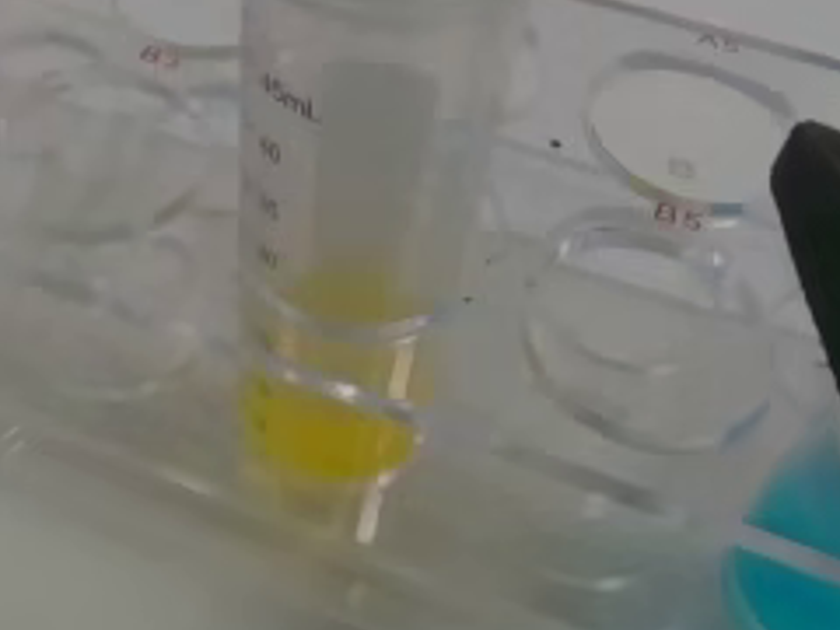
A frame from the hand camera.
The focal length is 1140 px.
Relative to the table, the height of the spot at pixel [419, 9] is 0.11 m.
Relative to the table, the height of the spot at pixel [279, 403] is 0.05 m.
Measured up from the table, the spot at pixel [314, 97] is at 0.10 m.
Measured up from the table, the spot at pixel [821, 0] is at 0.00 m.
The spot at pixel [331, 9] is 0.11 m above the table.
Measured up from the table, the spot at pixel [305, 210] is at 0.08 m.
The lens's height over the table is 0.18 m.
